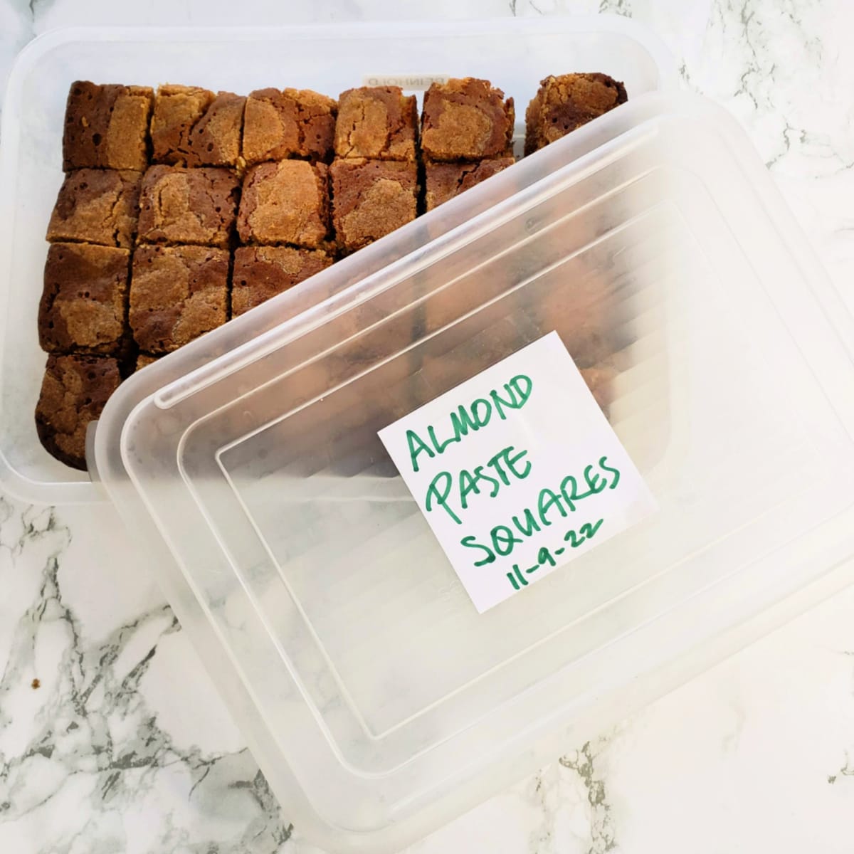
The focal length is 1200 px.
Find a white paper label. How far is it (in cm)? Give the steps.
Location: (517, 470)
Edges: (492, 368), (543, 576)
Span in the image = √((543 - 492)² + (576 - 368)²) = 214 px
Real span ≈ 7.9 cm
Distance = focal length × real span / span in the image = 1200 × 7.9 / 214 = 44.3 cm
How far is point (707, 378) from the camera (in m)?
0.45
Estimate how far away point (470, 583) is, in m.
0.44
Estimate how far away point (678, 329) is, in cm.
45.4
